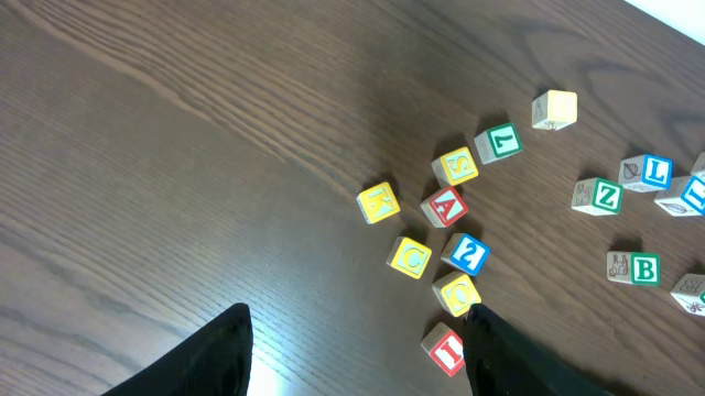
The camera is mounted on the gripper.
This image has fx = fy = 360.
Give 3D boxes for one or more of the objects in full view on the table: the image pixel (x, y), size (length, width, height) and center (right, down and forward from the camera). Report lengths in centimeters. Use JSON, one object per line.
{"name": "plain wooden block", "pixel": [463, 252], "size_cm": [3.4, 3.2, 3.1], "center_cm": [10.6, 5.4, 34.5]}
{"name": "plain wooden block", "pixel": [445, 207], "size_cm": [3.3, 3.1, 3.1], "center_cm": [8.6, 1.0, 34.8]}
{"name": "plain wooden block", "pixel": [456, 167], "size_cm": [3.4, 3.0, 3.1], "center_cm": [9.8, -2.7, 35.2]}
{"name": "plain wooden block", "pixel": [640, 268], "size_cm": [3.2, 3.1, 3.1], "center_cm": [28.1, 7.1, 35.6]}
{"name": "plain wooden block", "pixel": [500, 142], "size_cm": [3.3, 3.1, 3.1], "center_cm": [14.4, -5.3, 35.8]}
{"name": "plain wooden block", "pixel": [596, 196], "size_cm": [3.3, 3.2, 3.1], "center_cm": [24.7, 0.0, 36.0]}
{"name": "plain wooden block", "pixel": [553, 110], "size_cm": [3.5, 3.3, 3.1], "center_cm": [20.6, -8.7, 36.6]}

